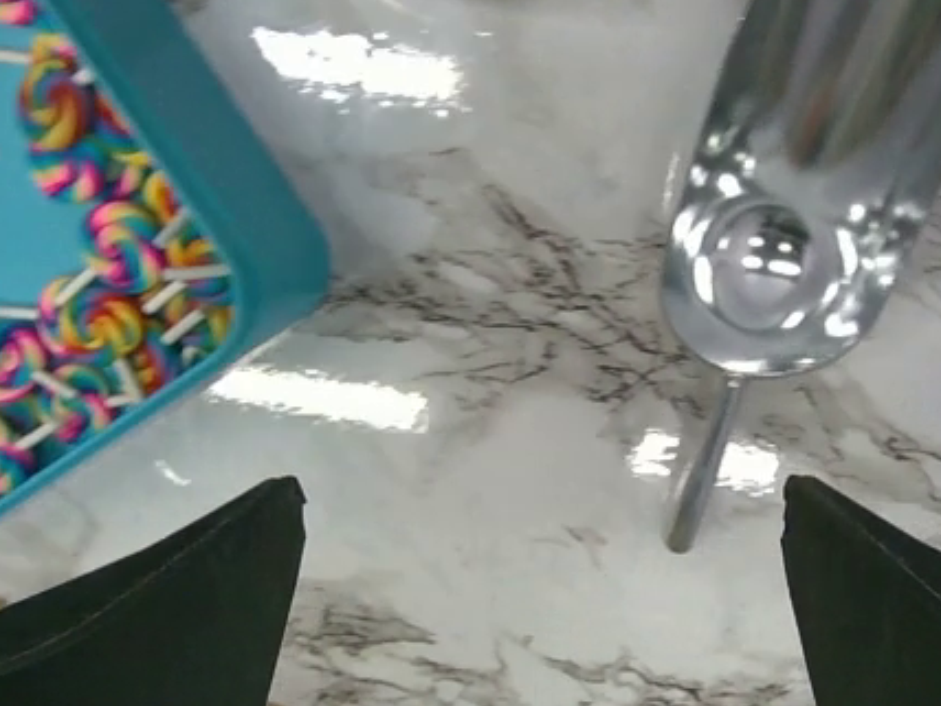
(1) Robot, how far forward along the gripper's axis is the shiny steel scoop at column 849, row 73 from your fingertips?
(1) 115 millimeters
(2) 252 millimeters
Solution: 1
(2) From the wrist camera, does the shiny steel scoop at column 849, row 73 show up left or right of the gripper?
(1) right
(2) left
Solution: 1
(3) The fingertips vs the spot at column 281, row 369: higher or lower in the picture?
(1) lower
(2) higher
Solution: 1
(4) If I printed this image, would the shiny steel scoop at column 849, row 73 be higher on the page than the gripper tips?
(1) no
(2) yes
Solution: 2
